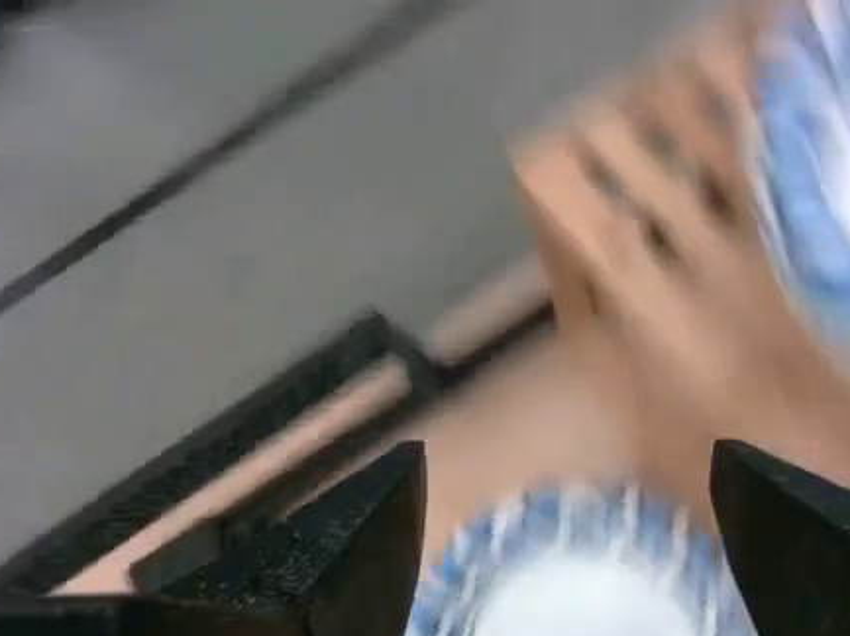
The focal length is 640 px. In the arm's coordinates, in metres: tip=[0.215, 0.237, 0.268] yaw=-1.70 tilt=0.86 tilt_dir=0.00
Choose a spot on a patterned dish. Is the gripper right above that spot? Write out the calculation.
Patterned dish: at (578, 611)
Going straight down, the gripper lands at: (605, 629)
Error right in the picture ≈ -0.014 m
Error up in the picture ≈ 0.009 m
Picture right, in the arm's axes = (cos(yaw), sin(yaw)) = (cos(-1.70), sin(-1.70)) = (-0.129, -0.992)
Picture up, in the arm's axes = (-sin(yaw), cos(yaw)) = (0.992, -0.129)
Move = error right * picture right + error up * picture up = -0.014 * (-0.129, -0.992) + 0.009 * (0.992, -0.129) = (0.011, 0.013) m
Target = tip + move = (0.215, 0.237) + (0.011, 0.013) = (0.226, 0.250) m
Distance to move = sqrt(0.011^2 + 0.013^2) = 0.017 m
Lined up (within 0.02 m)? 0.017 < 0.02, so yes
